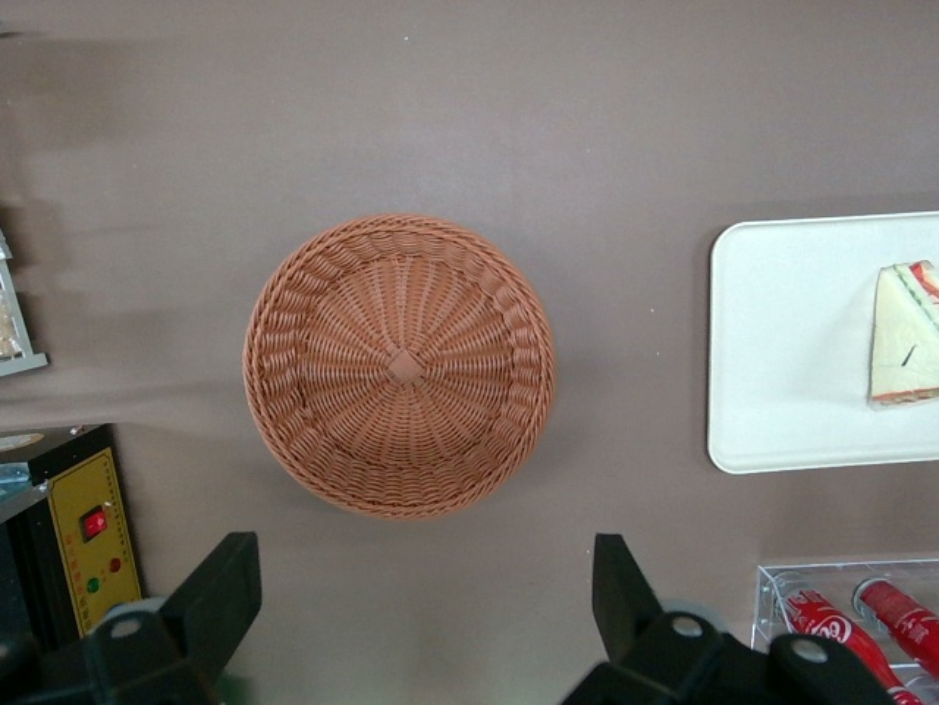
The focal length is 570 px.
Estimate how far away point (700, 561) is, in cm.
64.2
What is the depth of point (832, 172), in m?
0.568
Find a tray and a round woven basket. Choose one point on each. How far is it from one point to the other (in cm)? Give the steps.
Tray: pixel (794, 282), depth ≈ 58.5 cm
Round woven basket: pixel (399, 351), depth ≈ 57.8 cm
Difference across the image ≈ 41.3 cm
Depth difference = 58.5 - 57.8 = 0.7 cm
Total distance = √(difference across the image² + depth difference²) = √(41.3² + 0.7²) = 41.3 cm
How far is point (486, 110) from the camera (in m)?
0.548
